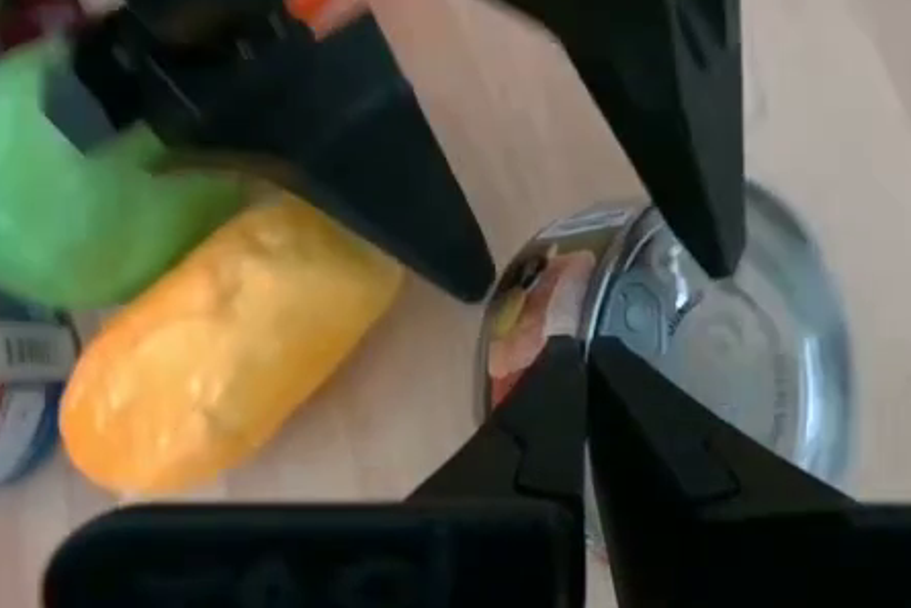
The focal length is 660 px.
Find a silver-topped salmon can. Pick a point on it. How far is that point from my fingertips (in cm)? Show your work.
Where the fingertips would meet: pixel (578, 362), depth ≈ 10.9 cm
Silver-topped salmon can: pixel (742, 336), depth ≈ 12.9 cm
Ahead = object depth - fingertip depth = 12.9 - 10.9 = 2.0 cm
Right of the fingertips ≈ 3.4 cm
Down from the fingertips ≈ -0.1 cm
Straight-line distance = √(ahead² + right² + down²) = √(2.0² + 3.4² + (-0.1)²) = 3.9 cm
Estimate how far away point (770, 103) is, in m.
0.193
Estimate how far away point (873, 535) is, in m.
0.034
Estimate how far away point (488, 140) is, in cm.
21.7
